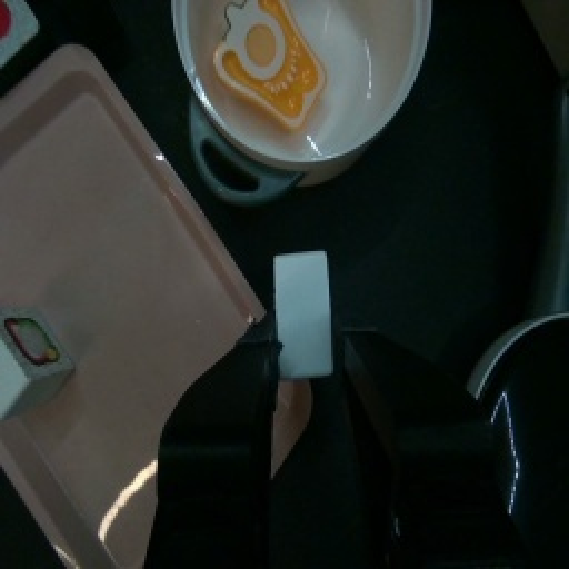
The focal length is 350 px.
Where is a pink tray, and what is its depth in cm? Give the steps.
Pixel: (112, 290)
Edges: (38, 307), (261, 307)
Size in the image = 261 - 38 = 223 px
Real size ≈ 13.5 cm
Distance from the camera = focal length * real size / size in the image = 350 * 13.5 / 223 = 21.2 cm
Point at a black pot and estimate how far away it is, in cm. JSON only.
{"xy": [536, 378], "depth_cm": 18.5}
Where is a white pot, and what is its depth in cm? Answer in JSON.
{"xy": [372, 98], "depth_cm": 19.5}
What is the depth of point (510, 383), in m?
0.183
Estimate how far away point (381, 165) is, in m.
0.215
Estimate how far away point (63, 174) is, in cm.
21.2
